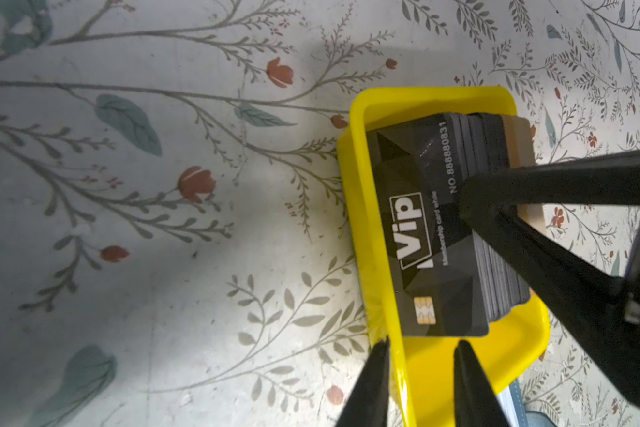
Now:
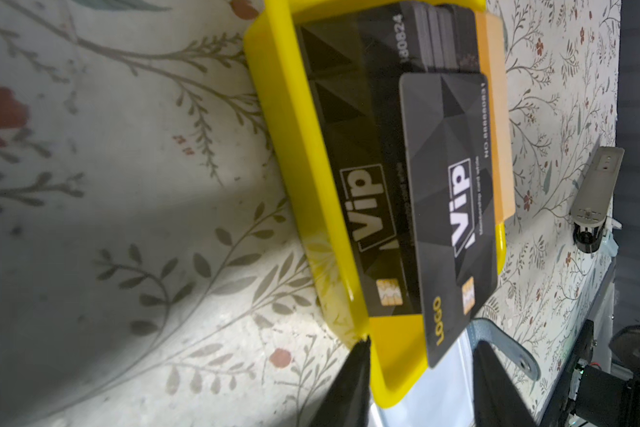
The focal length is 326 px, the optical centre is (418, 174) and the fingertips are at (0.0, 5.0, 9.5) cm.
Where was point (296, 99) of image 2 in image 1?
[364, 182]
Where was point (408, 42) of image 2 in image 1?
[449, 140]
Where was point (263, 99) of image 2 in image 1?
[344, 180]
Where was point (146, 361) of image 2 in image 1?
[243, 366]
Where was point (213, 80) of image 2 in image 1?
[314, 167]
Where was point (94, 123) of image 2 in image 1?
[244, 192]
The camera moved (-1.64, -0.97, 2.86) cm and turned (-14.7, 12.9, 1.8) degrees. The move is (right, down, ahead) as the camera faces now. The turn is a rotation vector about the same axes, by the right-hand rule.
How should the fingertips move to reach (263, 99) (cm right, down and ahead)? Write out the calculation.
Same point in image 1: (344, 180)
Lens distortion: small
Corrected for the turn = (344, 180) rotated by (14.7, -12.9, -1.8) degrees = (256, 95)
Parallax in x = 256 − 263 = -7 px, too small to triangulate
Depth by eye ≈ 10.2 cm
Right of the camera ≈ -4.9 cm
Down from the camera ≈ -2.2 cm
From the fingertips = (right, down, depth) − fingertips = (-4.9, -2.2, 10.2) − (0.0, 5.0, 9.5) = (-4.9, -7.2, 0.7) cm
Between the fingers? no
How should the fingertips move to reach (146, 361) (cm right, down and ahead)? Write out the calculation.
Same point in image 1: (243, 366)
Lens distortion: small
Corrected for the turn = (243, 366) rotated by (14.7, -12.9, -1.8) degrees = (169, 292)
Parallax in y = 292 − 361 = -69 px
Pixels from centre = 292 − 174 = 118 px
Depth = (focal length × move down − pixels from centre × move ahead) ÷ parallax = (326 × (-0.97) − 118 × 2.86) ÷ (-69) = (-316.22 − 337.48) ÷ (-69) = -653.7 ÷ (-69) = 9.5 cm
Right of the camera ≈ -7.9 cm
Down from the camera ≈ 5.1 cm
From the fingertips = (right, down, depth) − fingertips = (-7.9, 5.1, 9.5) − (0.0, 5.0, 9.5) = (-7.9, 0.1, 0.0) cm
Between the fingers? no
